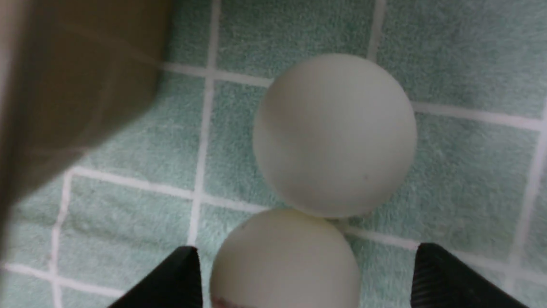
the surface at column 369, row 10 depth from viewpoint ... 122 millimeters
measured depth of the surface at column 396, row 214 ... 127 millimeters
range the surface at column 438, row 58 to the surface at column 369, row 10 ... 23 millimeters
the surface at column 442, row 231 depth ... 124 millimeters
